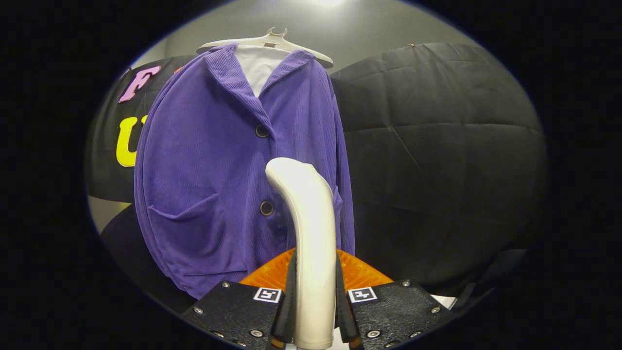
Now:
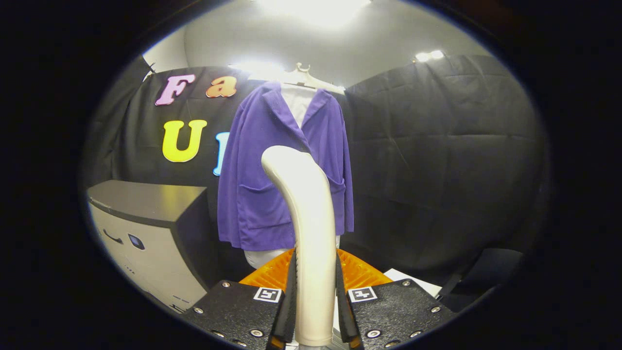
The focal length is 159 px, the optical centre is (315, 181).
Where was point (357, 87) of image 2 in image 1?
[344, 72]
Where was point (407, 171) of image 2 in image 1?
[415, 169]
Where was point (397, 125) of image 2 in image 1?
[398, 111]
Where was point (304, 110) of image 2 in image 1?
[268, 72]
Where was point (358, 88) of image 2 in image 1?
[344, 72]
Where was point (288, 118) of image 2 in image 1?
[236, 81]
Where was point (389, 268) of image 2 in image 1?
hidden
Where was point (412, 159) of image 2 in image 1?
[421, 153]
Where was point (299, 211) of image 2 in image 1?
moved
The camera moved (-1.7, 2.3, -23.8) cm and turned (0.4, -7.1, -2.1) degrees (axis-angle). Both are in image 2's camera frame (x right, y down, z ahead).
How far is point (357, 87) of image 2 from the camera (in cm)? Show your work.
Same point in image 1: (344, 72)
Lens distortion: too large to triangulate
Depth ≈ 105.0 cm
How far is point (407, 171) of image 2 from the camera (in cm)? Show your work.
Same point in image 1: (415, 169)
Lens distortion: too large to triangulate
Depth ≈ 72.0 cm
